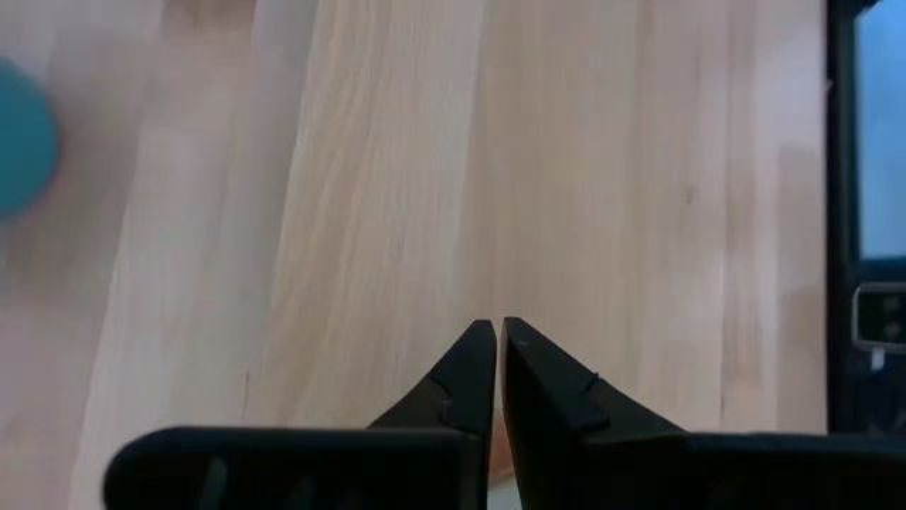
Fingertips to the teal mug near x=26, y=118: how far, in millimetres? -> 254
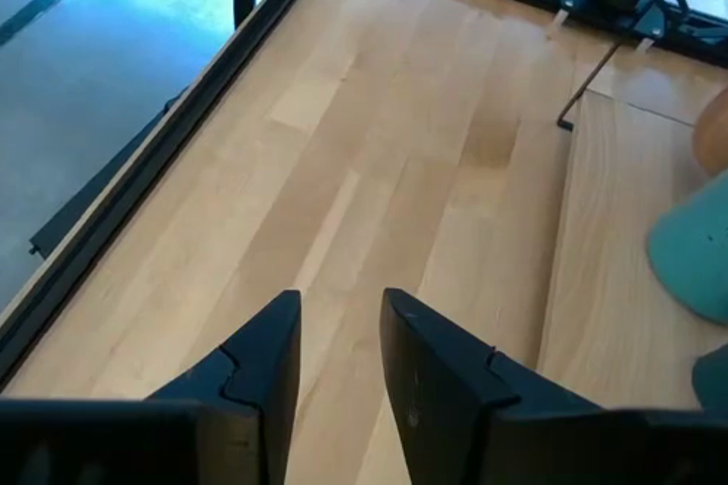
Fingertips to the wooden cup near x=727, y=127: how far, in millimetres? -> 408
